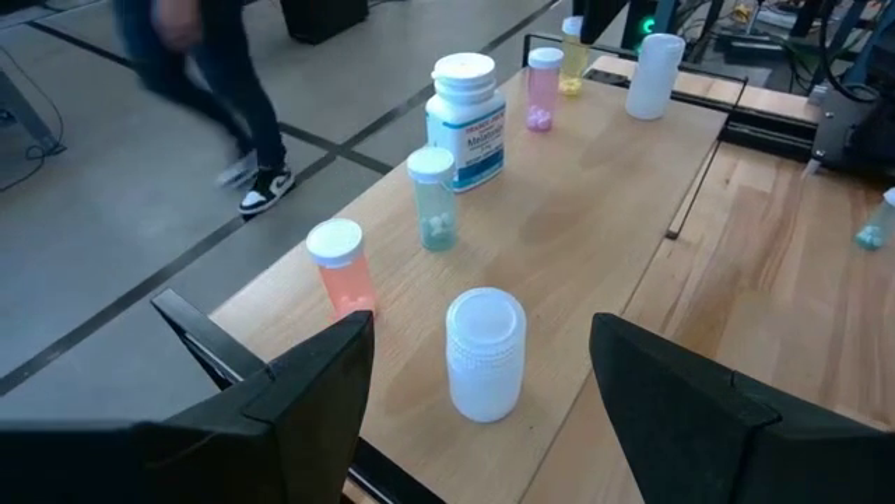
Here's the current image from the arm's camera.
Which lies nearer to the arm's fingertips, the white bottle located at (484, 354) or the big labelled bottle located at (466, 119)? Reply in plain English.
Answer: The white bottle sits closer.
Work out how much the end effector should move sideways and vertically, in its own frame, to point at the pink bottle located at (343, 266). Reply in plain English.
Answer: In the gripper frame, pointing the fingers straight at the pink bottle located at (343, 266) calls for a shift of 6.1 cm to the left and 2.3 cm down.
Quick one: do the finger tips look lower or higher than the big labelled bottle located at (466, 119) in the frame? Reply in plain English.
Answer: The finger tips are lower in the frame.
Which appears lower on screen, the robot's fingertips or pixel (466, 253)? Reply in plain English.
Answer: The robot's fingertips are lower in the image.
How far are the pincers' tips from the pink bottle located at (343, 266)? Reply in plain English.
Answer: About 12.2 cm straight-line.
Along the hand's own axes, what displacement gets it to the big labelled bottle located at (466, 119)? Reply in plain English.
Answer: You'd move 0.1 cm to the left, 3.8 cm up and 20.8 cm forward.
